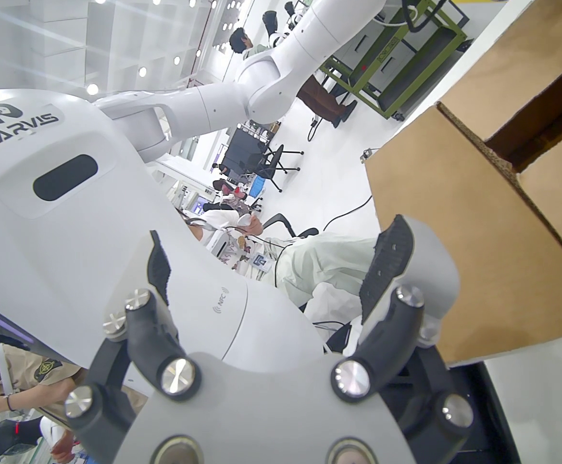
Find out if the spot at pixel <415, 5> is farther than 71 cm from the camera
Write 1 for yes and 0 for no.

1

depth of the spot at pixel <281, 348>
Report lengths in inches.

About 13.5 in.

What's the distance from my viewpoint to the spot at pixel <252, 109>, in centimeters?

About 45.5 cm.

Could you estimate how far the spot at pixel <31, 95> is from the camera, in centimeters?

About 20.0 cm.

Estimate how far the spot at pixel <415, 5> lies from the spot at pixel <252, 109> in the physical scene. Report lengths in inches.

About 59.7 in.

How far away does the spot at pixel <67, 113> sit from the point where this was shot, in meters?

About 0.215 m.

